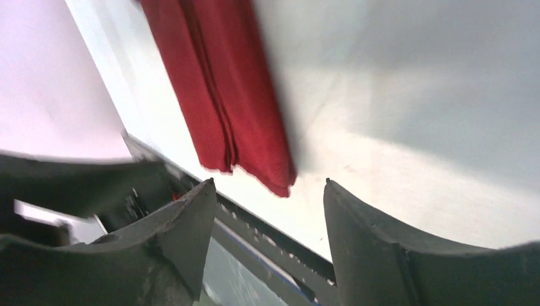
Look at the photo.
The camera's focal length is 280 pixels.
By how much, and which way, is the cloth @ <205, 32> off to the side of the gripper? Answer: 2.1 inches left
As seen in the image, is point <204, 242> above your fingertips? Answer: no
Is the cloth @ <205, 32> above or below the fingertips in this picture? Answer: above
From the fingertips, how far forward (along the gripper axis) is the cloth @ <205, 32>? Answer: approx. 5.4 inches
